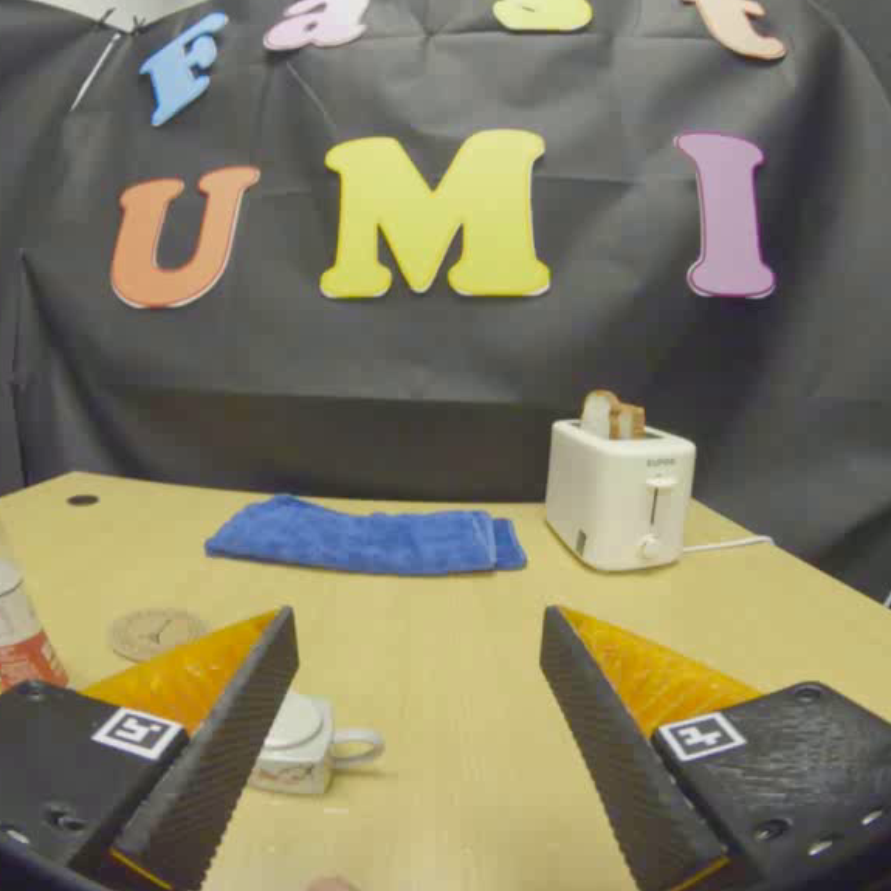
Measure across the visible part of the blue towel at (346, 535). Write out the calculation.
True size ≈ 34.4 cm
Opposite edges: (223, 526), (523, 549)
Apparent size = √((523 − 223)² + (549 − 526)²) = 301 px
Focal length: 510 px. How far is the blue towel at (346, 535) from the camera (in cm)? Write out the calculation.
Distance from the camera = focal length × true size ÷ apparent size = 510 × 34.4 ÷ 301 = 58.3 cm
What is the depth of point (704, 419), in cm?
68.0
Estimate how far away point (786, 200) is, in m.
0.558
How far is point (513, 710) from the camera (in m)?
0.281
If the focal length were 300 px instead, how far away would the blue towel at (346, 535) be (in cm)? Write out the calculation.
Distance from the camera = focal length × true size ÷ apparent size = 300 × 34.4 ÷ 301 = 34.3 cm
